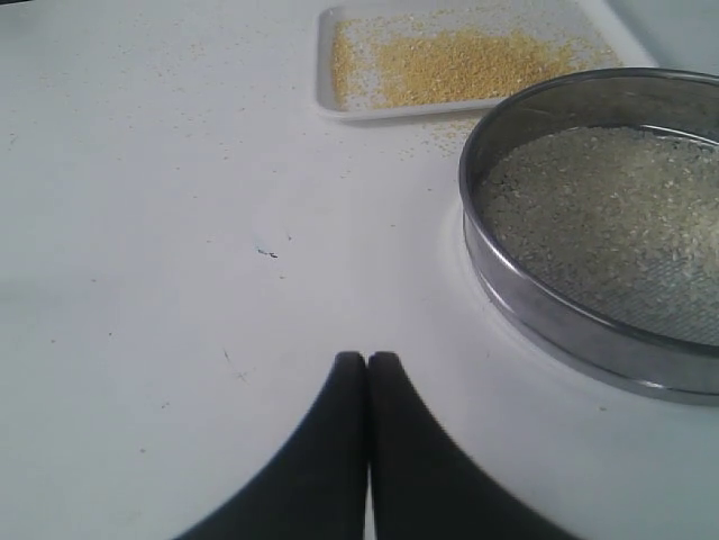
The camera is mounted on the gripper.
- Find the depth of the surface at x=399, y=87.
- Looks like 43.1 cm.
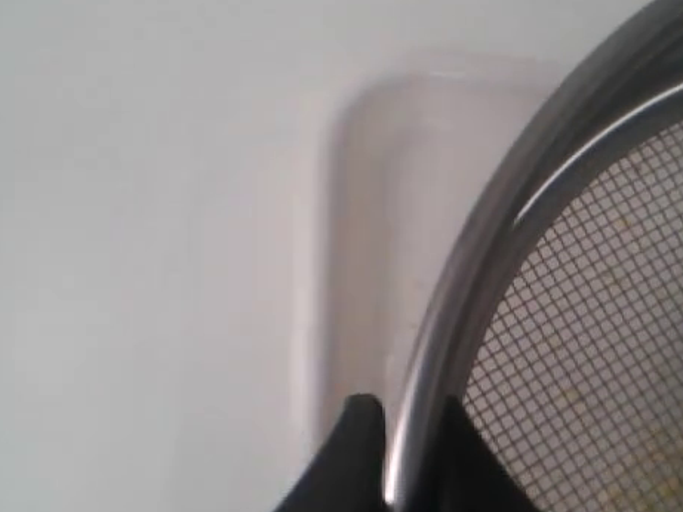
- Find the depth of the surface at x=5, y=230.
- Looks like 18.4 cm.
